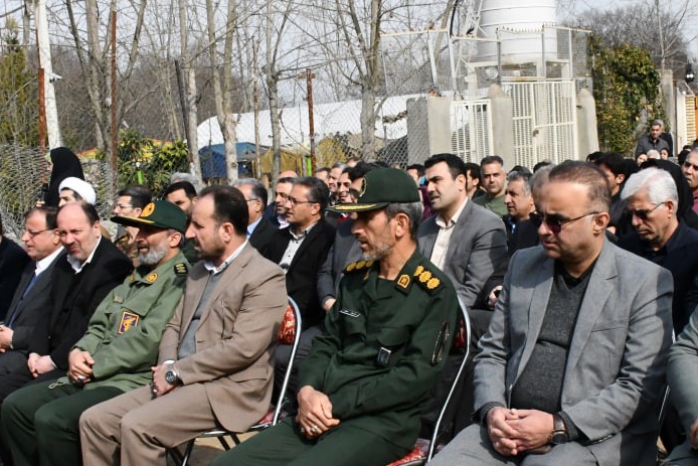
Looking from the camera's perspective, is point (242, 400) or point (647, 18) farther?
point (647, 18)

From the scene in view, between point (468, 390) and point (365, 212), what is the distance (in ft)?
3.02

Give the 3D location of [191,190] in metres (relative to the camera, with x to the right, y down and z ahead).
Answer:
(-1.29, -0.34, 8.56)

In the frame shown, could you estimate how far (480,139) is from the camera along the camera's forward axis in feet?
53.6

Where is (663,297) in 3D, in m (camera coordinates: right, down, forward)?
(1.16, 0.23, 3.67)

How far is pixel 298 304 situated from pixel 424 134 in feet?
28.2

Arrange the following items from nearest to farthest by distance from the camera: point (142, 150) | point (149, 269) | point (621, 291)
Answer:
point (621, 291) → point (149, 269) → point (142, 150)

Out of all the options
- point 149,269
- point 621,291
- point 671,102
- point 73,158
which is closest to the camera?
point 621,291

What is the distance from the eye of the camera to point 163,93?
16864 mm

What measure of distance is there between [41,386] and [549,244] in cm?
313

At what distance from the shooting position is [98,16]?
13.4 meters

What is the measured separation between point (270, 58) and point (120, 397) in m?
10.1

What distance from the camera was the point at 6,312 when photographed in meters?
6.65

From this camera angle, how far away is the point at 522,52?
62.9ft

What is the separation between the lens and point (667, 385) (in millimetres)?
3540

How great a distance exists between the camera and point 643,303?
3.62 metres

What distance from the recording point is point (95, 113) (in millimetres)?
13314

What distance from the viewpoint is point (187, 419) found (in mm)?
4778

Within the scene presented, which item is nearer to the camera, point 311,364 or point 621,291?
point 621,291

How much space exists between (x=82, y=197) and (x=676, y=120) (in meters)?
22.6

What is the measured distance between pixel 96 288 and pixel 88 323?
0.21 metres

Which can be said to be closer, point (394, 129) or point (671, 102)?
point (394, 129)

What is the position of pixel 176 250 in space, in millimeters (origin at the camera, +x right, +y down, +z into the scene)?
(-936, 98, 5660)
